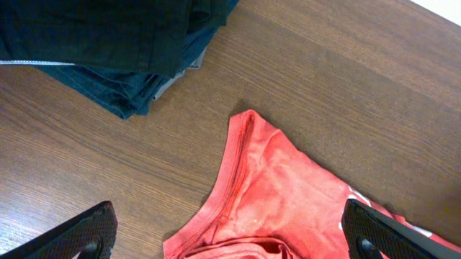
What is the full left/right, up/down, forward/back move of the jaws toward the red fabric at [268, 216]? Round it. right by 5 centimetres, down by 16 centimetres, forward by 15 centimetres
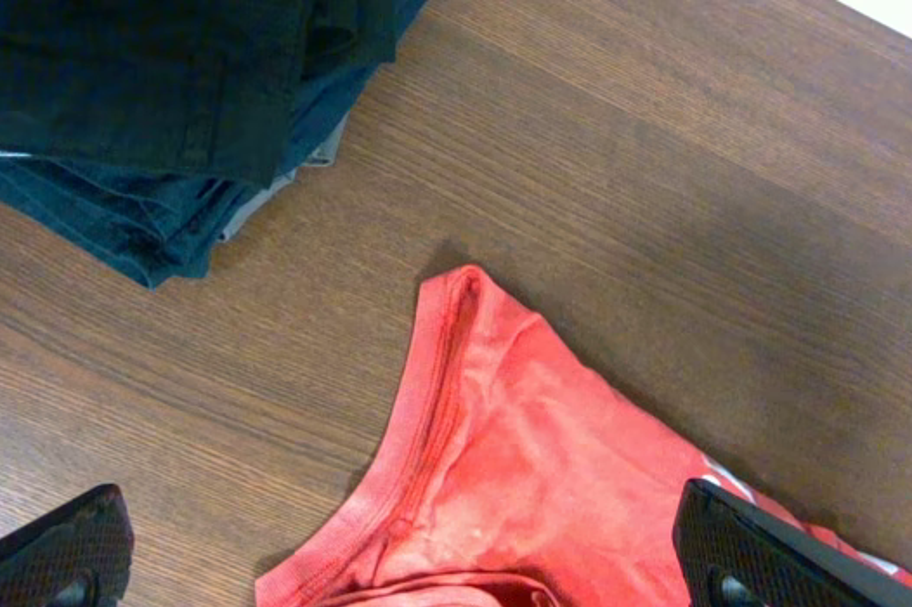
What is the full left/right, up/down, forward/back move of the jaws toward the red fabric at [500, 526]? Round it. right by 5 centimetres, down by 16 centimetres, forward by 15 centimetres
